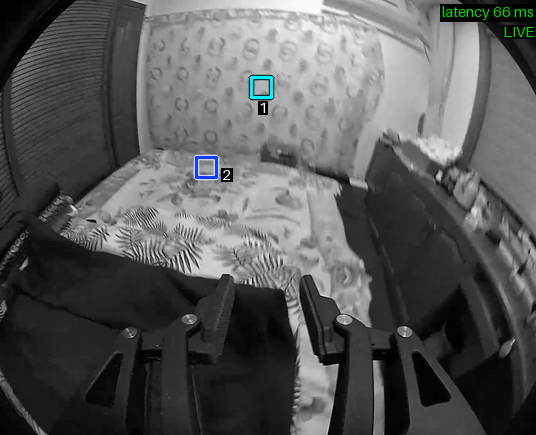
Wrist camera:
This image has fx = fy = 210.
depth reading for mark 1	151.3 centimetres
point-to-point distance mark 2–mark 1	105.4 centimetres
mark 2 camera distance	106.5 centimetres
